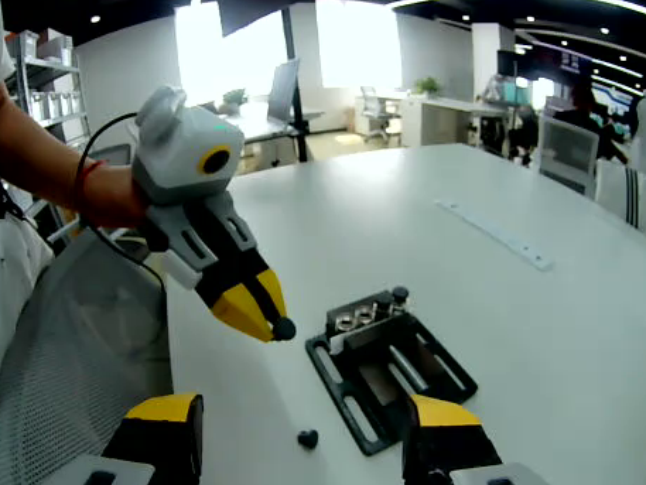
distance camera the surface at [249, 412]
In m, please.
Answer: 0.256 m.
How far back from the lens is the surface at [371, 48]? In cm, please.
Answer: 418.4 cm.
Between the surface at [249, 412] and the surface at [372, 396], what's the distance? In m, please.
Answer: 0.121 m.
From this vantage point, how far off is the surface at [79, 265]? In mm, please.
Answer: 286 mm.
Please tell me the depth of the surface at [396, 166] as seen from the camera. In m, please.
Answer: 0.896 m.
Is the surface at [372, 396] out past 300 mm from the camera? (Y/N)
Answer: N.
